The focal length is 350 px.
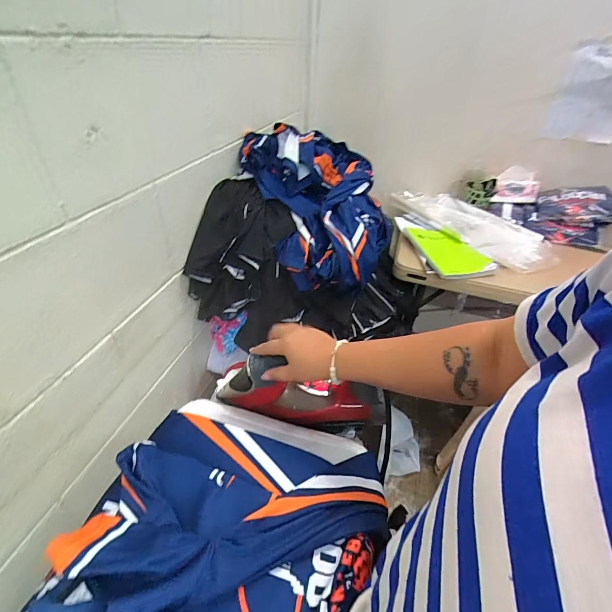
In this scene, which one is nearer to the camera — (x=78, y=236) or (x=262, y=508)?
(x=262, y=508)

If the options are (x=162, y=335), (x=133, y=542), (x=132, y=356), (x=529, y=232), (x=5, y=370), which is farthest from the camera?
(x=529, y=232)

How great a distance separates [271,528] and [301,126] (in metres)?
1.40

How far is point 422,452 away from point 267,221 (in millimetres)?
1051

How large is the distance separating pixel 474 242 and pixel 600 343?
1.01m

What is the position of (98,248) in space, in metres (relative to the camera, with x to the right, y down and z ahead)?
(-0.338, -0.094, 0.575)

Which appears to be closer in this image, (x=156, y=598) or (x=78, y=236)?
(x=156, y=598)

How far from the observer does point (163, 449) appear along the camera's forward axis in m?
0.49

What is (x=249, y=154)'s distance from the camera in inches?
34.55

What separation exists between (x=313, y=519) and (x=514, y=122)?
4.314ft

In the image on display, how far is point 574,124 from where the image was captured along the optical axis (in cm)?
114.5

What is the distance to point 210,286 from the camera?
84.9 centimetres

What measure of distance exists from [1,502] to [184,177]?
2.017ft

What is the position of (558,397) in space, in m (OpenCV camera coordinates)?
(0.116, 0.042, 0.161)

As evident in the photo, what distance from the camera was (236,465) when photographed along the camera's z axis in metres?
0.49

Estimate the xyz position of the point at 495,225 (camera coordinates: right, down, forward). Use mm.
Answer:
(642, -273, 1191)

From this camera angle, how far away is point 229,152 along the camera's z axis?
0.88 m

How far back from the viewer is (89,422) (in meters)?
0.63

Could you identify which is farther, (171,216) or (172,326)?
(172,326)

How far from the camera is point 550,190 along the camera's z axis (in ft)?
4.12

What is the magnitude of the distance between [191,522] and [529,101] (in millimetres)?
1403

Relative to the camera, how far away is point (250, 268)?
807 mm

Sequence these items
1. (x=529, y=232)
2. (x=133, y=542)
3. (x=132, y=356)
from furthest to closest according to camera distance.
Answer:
(x=529, y=232) > (x=132, y=356) > (x=133, y=542)
